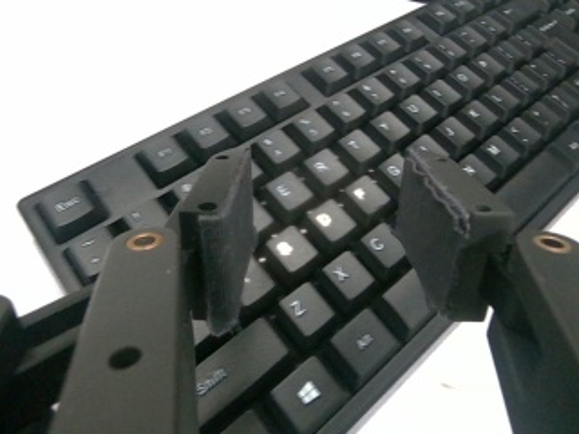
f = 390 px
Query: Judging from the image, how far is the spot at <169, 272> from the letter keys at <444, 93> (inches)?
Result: The segment joining the spot at <169, 272> and the letter keys at <444, 93> has a length of 6.4 inches.
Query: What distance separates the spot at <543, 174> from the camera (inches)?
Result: The spot at <543, 174> lies at roughly 6.6 inches from the camera.
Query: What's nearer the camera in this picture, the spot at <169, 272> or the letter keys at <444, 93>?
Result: Between the spot at <169, 272> and the letter keys at <444, 93>, the one closer to the camera is the spot at <169, 272>.
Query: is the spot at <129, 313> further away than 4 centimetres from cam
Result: yes
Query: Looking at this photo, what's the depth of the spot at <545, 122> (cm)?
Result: The depth of the spot at <545, 122> is 18.1 centimetres.
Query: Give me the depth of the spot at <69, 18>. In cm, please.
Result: The estimated depth of the spot at <69, 18> from the camera is 21.2 centimetres.
